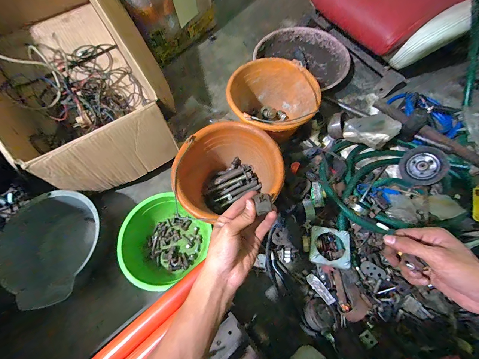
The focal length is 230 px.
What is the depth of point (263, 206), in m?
0.30
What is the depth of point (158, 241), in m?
0.54
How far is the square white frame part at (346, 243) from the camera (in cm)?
52.7
